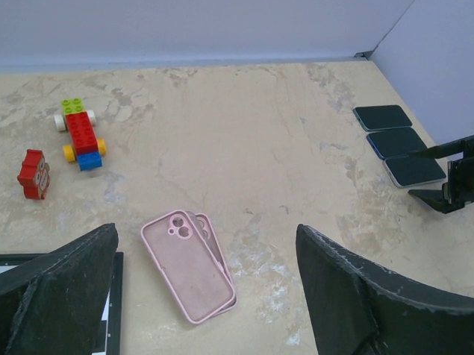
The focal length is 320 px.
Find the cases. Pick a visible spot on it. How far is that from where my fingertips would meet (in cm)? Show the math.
Where the fingertips would meet: at (206, 231), depth ≈ 14.8 cm
Cases: at (189, 277), depth ≈ 43.9 cm
Forward = object depth − fingertip depth = 43.9 − 14.8 = 29.1 cm
Right of the fingertips ≈ -3.8 cm
Down from the fingertips ≈ 11.1 cm
Straight-line distance = √(forward² + right² + down²) = √(29.1² + (-3.8)² + 11.1²) = 31.4 cm
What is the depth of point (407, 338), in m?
0.06
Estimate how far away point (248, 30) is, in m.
0.71
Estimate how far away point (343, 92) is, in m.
0.79
